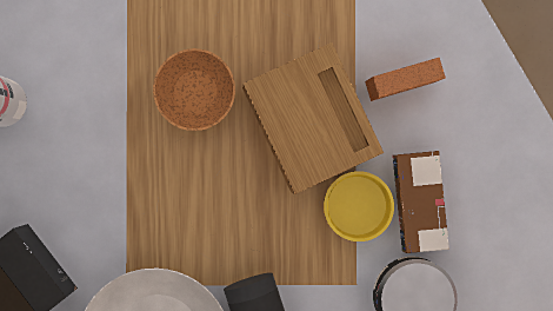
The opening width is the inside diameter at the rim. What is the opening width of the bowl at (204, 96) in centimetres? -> 8.2
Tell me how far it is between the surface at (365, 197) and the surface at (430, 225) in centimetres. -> 7.5
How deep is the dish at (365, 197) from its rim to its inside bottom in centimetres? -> 1.5
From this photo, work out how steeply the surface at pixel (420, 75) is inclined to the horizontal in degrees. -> 0
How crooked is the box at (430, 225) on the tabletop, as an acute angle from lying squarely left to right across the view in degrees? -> 85
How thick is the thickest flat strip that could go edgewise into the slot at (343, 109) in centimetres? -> 1.7
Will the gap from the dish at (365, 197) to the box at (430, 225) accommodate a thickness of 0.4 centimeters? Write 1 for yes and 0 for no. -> 1
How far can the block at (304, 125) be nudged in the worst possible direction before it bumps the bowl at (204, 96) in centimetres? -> 0.8
